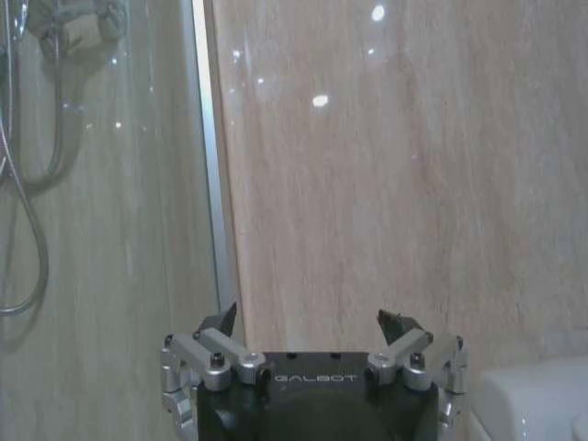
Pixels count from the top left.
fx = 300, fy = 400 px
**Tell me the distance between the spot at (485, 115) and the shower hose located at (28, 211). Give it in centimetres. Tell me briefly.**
92.6 cm

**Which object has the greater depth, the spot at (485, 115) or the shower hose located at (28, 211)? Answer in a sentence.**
The shower hose located at (28, 211) is more distant.

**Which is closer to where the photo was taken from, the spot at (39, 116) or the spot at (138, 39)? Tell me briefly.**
The spot at (138, 39), by the look of it.

